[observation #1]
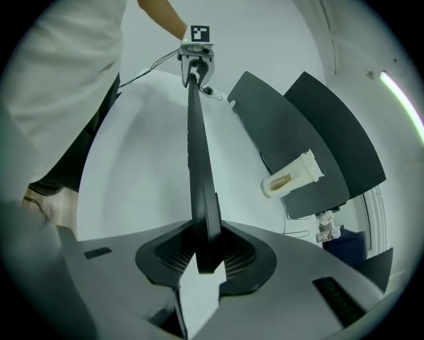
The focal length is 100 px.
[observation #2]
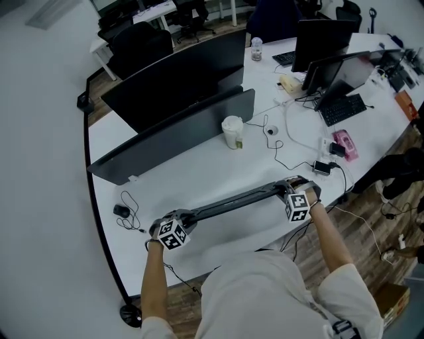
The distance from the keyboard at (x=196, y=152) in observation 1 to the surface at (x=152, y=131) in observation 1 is twenty centimetres.
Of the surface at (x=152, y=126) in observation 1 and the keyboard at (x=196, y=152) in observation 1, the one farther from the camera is the surface at (x=152, y=126) in observation 1.
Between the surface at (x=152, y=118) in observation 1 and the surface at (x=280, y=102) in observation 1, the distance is fifty centimetres.
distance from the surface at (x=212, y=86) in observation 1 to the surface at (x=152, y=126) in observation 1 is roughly one hundred forty-three centimetres
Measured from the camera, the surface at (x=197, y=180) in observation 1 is ten centimetres away.
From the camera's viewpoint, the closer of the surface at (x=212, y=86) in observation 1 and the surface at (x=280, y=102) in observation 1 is the surface at (x=280, y=102) in observation 1.
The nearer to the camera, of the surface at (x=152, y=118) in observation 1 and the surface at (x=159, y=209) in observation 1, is the surface at (x=159, y=209) in observation 1.
